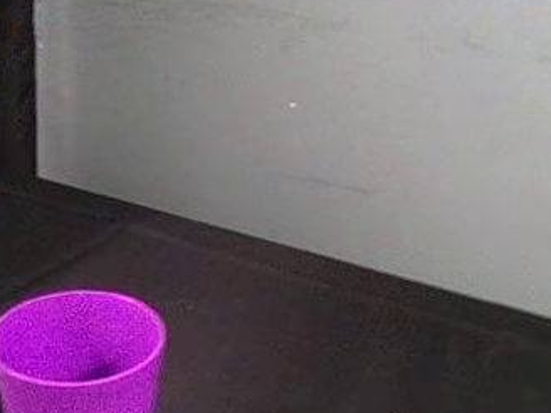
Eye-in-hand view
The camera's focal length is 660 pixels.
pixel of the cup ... x=76, y=390
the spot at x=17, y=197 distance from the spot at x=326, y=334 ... 31.3 centimeters
